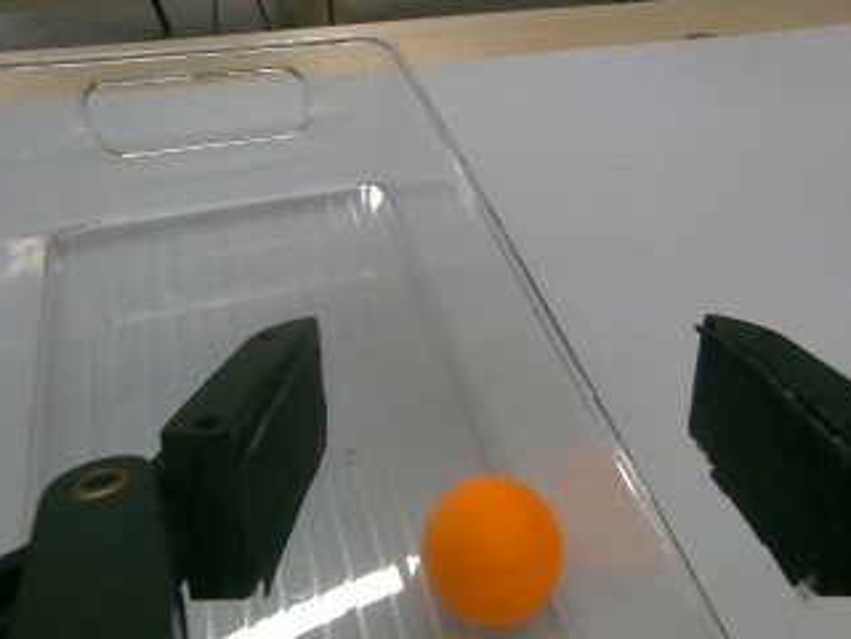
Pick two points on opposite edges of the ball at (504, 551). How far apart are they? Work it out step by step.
Real size ≈ 3.8 cm
Opposite edges: (421, 551), (562, 551)
Apparent size = 562 - 421 = 141 px
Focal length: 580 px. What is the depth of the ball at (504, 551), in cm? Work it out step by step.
Depth = focal length · real size / apparent size = 580 · 3.8 / 141 = 15.6 cm
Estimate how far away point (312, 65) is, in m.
0.232
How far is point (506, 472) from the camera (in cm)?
20.4
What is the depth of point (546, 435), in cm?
17.0
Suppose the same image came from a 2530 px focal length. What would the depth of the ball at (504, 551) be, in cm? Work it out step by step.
Depth = focal length · real size / apparent size = 2530 · 3.8 / 141 = 68.2 cm
